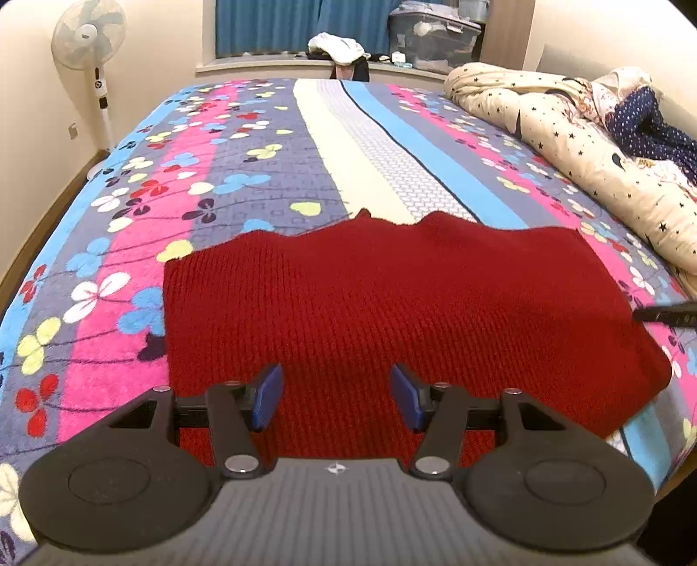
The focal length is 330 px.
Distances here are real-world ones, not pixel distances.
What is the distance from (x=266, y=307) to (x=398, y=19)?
102.29 inches

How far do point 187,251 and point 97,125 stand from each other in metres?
1.918

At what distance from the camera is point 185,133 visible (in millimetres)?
643

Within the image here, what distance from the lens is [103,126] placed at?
135.7 centimetres

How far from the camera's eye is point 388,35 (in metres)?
1.967

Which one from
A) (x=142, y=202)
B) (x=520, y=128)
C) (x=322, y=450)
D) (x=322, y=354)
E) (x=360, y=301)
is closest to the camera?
(x=322, y=450)

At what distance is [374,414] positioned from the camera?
0.596ft

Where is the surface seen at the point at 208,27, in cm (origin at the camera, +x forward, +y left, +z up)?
(145.3, 87.5, 172.0)

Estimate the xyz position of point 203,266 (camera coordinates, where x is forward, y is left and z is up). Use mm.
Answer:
(264, 121, 21)

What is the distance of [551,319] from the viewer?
235 mm

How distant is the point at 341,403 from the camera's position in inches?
7.36

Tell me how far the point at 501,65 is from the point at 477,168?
192.9 cm

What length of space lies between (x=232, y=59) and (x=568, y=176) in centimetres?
214.3

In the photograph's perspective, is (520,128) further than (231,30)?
No

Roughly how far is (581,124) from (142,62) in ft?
7.306

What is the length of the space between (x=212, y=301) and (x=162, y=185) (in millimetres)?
337

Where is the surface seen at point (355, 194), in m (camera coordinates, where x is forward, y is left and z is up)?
(0.466, -0.020, 0.143)

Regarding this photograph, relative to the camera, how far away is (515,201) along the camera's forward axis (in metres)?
0.531

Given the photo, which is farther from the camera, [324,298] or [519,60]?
[519,60]

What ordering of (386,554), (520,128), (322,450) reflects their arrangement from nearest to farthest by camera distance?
1. (386,554)
2. (322,450)
3. (520,128)

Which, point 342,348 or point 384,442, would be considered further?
point 342,348

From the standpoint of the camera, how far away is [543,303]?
0.811ft

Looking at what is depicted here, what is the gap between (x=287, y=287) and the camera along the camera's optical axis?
25.3cm
